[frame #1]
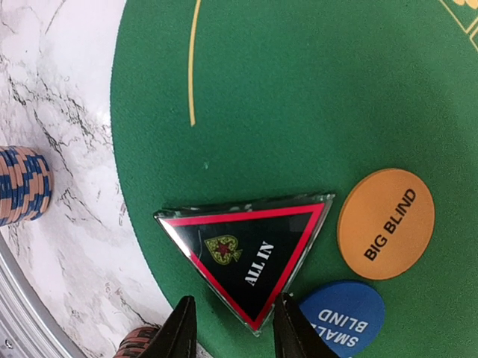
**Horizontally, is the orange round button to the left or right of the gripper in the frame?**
right

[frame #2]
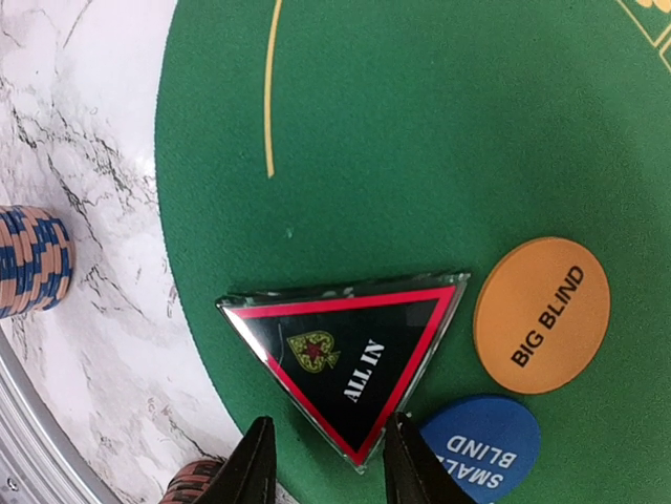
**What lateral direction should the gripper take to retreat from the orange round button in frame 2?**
left

